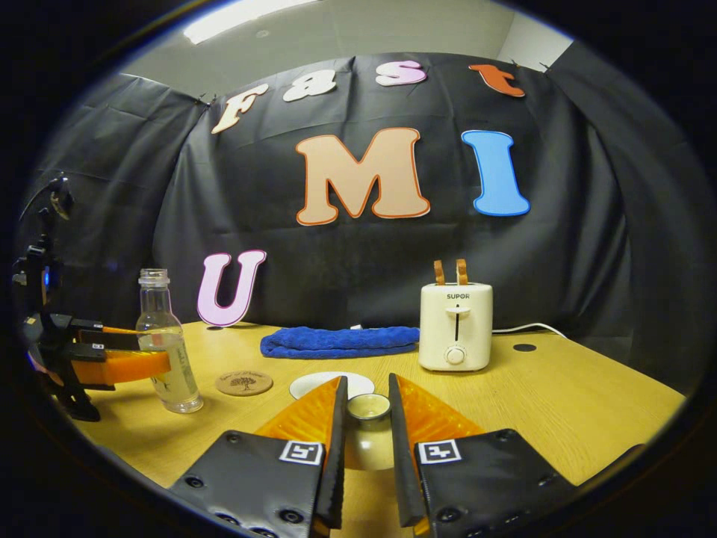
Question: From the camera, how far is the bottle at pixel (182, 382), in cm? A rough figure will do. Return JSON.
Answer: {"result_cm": 20}

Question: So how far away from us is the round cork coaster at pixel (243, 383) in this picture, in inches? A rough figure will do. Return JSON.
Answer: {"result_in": 12}

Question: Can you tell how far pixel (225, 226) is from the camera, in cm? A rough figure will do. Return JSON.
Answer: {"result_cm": 82}

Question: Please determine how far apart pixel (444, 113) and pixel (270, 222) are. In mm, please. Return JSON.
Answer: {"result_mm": 718}

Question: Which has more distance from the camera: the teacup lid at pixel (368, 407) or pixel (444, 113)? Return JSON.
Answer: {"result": "pixel (444, 113)"}

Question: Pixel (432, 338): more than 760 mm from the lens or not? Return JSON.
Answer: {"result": false}

